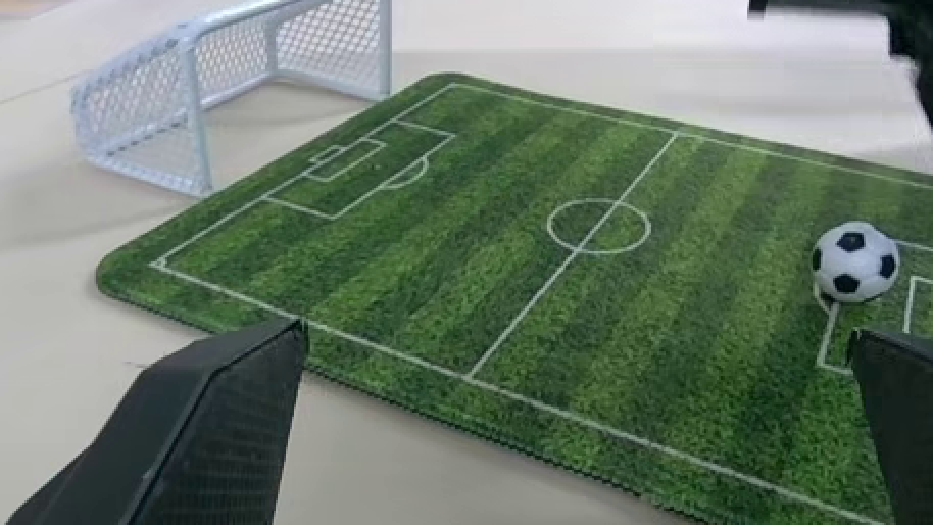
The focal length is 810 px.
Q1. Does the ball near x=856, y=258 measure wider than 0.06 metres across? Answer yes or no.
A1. No.

